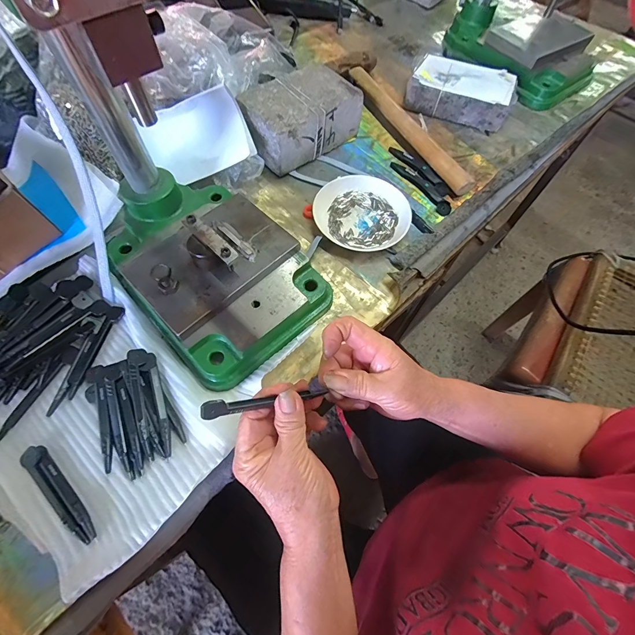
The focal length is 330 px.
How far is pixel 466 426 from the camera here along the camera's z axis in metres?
0.300

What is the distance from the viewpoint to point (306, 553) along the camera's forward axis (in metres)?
0.223

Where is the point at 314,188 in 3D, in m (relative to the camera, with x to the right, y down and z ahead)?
(-0.004, -0.172, 0.444)

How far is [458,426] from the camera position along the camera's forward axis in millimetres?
300

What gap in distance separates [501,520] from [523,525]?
2.3 centimetres

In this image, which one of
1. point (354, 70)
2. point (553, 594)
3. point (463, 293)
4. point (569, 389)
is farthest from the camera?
point (463, 293)

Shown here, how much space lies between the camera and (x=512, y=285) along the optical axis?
3.322 feet

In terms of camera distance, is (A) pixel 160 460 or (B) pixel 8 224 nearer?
(A) pixel 160 460

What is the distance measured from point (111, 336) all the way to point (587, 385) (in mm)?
632

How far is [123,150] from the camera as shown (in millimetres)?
312

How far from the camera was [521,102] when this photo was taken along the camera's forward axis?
0.534 metres

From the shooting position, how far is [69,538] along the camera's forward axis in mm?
258

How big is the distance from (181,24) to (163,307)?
13.59 inches

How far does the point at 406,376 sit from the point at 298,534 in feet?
0.451

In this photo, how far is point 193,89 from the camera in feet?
1.327

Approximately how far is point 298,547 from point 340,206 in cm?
36.5

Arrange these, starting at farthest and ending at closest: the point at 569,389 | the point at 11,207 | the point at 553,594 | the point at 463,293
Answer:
the point at 463,293
the point at 569,389
the point at 11,207
the point at 553,594

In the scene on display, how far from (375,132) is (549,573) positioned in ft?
1.716

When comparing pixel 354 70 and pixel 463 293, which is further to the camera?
pixel 463 293

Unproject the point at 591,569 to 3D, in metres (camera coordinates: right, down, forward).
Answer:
(0.147, 0.135, 0.177)

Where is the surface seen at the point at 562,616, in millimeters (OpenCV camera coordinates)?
(123, 150, 166)

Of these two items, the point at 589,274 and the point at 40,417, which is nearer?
the point at 40,417

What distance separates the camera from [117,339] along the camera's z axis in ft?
1.105
